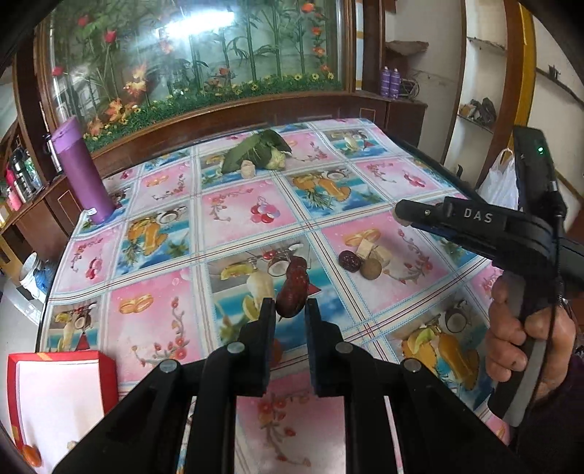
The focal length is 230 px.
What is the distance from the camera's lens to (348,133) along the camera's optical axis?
0.484 meters

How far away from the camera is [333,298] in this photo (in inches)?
8.42

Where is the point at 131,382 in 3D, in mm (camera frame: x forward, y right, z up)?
(150, -156, -134)

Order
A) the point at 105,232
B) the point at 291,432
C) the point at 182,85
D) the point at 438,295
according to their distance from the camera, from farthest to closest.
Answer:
the point at 182,85 > the point at 105,232 > the point at 438,295 > the point at 291,432

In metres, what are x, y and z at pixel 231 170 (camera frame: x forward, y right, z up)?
(0.388, -0.106, 0.140)

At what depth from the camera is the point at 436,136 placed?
4.009ft

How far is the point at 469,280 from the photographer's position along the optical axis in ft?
0.693

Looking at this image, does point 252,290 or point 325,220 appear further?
point 325,220

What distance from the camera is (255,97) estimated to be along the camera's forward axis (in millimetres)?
1017

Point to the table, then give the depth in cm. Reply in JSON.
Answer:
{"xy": [164, 310], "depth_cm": 20.8}

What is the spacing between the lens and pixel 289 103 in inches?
41.89

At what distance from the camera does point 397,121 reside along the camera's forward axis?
119.1 cm

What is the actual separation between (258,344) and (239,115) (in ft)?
3.990

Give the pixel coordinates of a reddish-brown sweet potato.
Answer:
(292, 291)

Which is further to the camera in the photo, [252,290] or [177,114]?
[177,114]

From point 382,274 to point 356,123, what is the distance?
46.7 cm

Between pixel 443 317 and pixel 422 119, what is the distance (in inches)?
64.92

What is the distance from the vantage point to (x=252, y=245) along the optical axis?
0.266m

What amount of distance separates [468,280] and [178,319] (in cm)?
33.6
